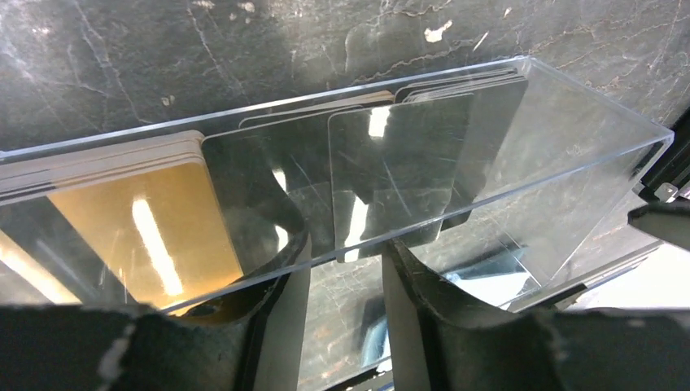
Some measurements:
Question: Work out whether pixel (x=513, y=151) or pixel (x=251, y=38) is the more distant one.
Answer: pixel (x=513, y=151)

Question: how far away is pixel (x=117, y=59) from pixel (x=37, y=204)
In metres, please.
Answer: 0.043 m

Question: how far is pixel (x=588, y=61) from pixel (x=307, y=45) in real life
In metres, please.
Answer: 0.146 m

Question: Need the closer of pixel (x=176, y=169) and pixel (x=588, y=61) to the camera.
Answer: pixel (x=176, y=169)

